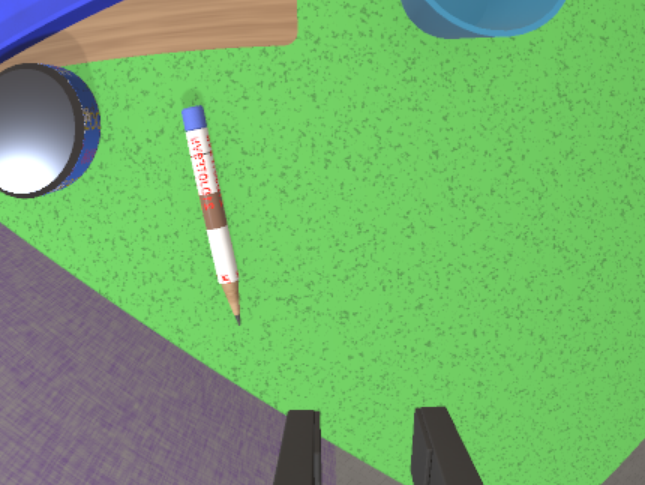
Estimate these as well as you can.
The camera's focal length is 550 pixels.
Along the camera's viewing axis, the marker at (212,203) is 33 cm out.
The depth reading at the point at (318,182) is 34 cm.
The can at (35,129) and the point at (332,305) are 22 cm apart.
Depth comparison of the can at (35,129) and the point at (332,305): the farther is the point at (332,305).
